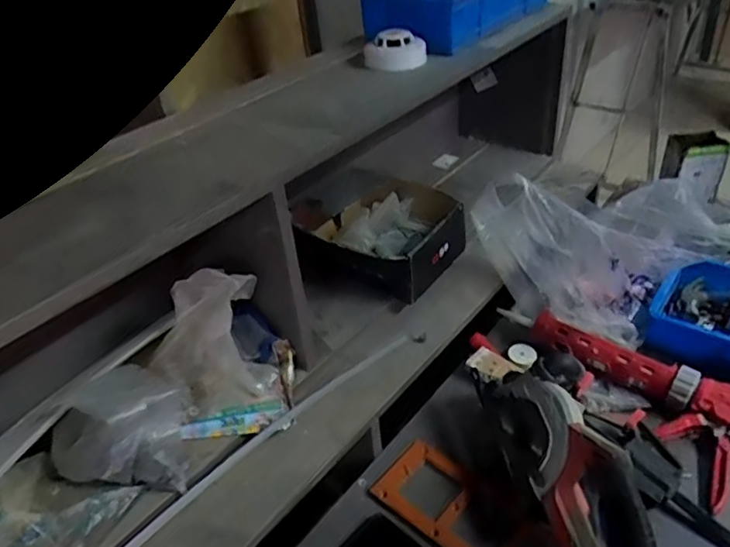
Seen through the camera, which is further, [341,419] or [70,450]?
[341,419]

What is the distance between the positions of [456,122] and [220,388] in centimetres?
91.7

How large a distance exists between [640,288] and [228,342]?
2.277 feet

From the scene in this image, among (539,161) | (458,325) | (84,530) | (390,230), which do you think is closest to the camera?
(84,530)

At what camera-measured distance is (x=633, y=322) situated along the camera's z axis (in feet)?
3.295

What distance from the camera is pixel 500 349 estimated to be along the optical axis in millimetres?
1044

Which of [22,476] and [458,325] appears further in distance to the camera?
[458,325]

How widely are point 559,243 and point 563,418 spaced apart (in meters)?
0.293

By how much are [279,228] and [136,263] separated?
191 millimetres

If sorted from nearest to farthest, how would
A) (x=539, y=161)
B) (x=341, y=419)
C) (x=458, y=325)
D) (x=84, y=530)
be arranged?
(x=84, y=530) < (x=341, y=419) < (x=458, y=325) < (x=539, y=161)

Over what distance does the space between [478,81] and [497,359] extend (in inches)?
27.45

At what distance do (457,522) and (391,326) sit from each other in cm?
32.9

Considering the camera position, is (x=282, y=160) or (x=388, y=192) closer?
(x=282, y=160)

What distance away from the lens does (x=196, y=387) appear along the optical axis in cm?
80.9

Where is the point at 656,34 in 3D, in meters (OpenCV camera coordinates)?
(1.199, -0.982, 2.441)

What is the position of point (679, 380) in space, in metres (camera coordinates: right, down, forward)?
(0.468, 0.160, 0.885)

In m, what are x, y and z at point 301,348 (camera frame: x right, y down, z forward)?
(-0.090, 0.107, 0.850)

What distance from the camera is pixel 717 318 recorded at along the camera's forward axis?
40.35 inches

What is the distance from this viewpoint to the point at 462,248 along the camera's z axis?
1.038 meters

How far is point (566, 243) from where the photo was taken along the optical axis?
0.919 m

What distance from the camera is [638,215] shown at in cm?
90.0

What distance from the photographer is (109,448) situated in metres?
0.684

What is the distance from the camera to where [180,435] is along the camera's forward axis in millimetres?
746
